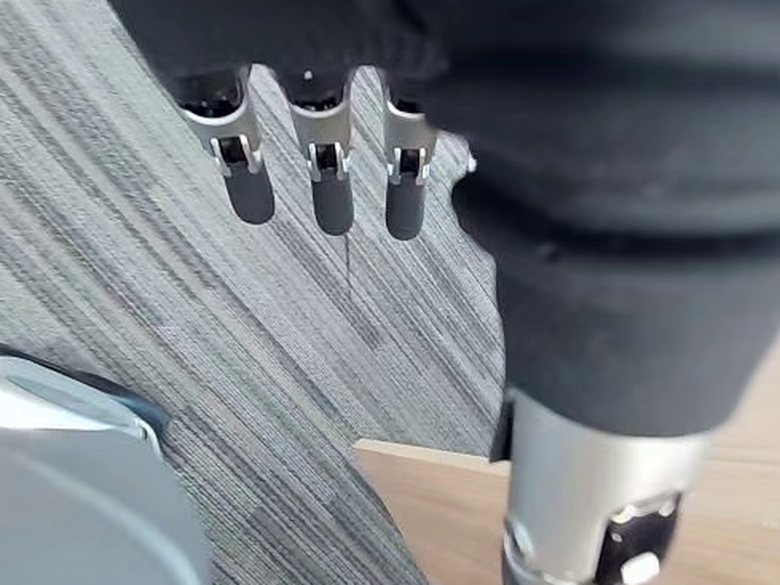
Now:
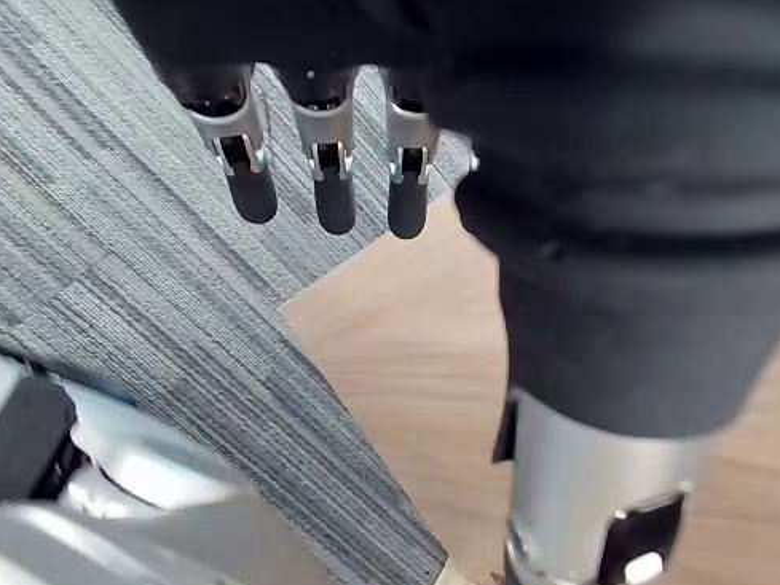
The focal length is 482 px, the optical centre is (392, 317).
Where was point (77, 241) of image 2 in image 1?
[179, 379]
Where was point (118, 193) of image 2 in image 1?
[217, 331]
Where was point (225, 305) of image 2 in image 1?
[300, 433]
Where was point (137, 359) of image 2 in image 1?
[223, 491]
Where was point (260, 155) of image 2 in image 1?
on the gripper
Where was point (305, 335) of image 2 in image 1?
[379, 477]
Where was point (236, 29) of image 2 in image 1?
on the gripper
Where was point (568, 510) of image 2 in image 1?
on the gripper
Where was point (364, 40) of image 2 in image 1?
on the gripper
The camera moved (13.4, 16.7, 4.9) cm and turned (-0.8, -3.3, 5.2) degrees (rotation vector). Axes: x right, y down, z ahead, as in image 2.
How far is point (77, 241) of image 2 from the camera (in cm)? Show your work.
Match in image 1: (179, 379)
Lens distortion: small
Corrected for the turn = (179, 379) rotated by (0.8, 3.3, -5.2) degrees = (218, 388)
Shift in y = 388 - 241 = 147 px
Pixels from centre = 388 - 317 = 71 px
Depth = (focal length * move down - pixels from centre * move ahead) / shift = (482 * 16.7 - 71 * 4.9) / 147 = (8049.4 - 347.9) / 147 = 7701.5 / 147 = 52.4 cm
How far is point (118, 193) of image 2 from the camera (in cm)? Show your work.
Match in image 1: (217, 331)
Lens distortion: small
Corrected for the turn = (217, 331) rotated by (0.8, 3.3, -5.2) degrees = (249, 338)
Shift in y = 338 - 193 = 145 px
Pixels from centre = 338 - 317 = 21 px
Depth = (focal length * move down - pixels from centre * move ahead) / shift = (482 * 16.7 - 21 * 4.9) / 145 = (8049.4 - 102.9) / 145 = 7946.5 / 145 = 54.8 cm
